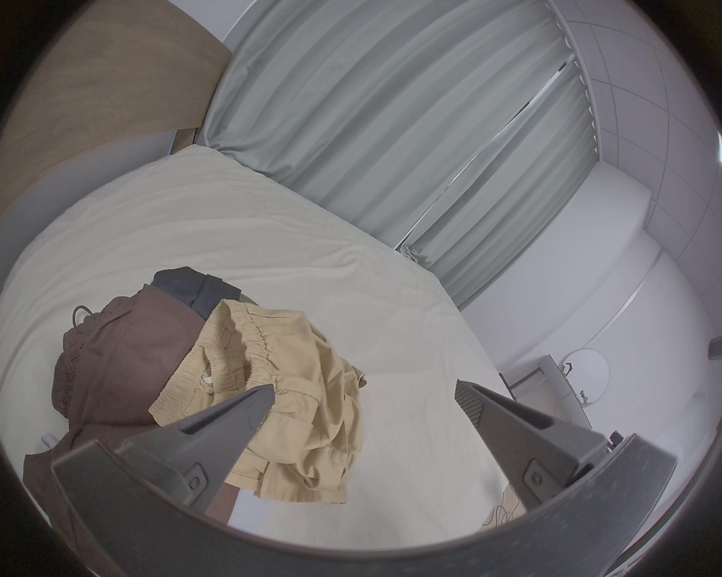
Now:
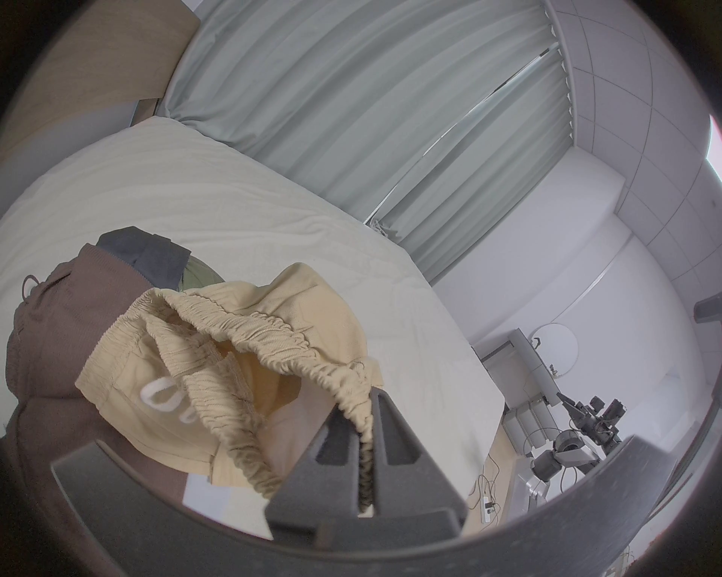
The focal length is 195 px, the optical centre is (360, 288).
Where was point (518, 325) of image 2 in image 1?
[549, 351]
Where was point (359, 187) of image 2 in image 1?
[390, 215]
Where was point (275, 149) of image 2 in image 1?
[310, 180]
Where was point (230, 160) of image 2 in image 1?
[269, 192]
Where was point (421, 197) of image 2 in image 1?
[451, 223]
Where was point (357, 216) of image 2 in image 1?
[389, 243]
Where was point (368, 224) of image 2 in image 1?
[398, 250]
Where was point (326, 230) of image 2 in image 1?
[359, 260]
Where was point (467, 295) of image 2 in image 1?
[497, 319]
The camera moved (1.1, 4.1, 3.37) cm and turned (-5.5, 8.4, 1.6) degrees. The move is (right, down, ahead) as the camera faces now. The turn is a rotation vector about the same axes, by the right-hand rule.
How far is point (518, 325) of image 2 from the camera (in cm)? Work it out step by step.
In image 1: (549, 351)
Lens distortion: too large to triangulate
Depth by eye ≈ 188.3 cm
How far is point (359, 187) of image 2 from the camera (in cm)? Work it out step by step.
In image 1: (390, 215)
Lens distortion: too large to triangulate
Depth by eye ≈ 118.1 cm
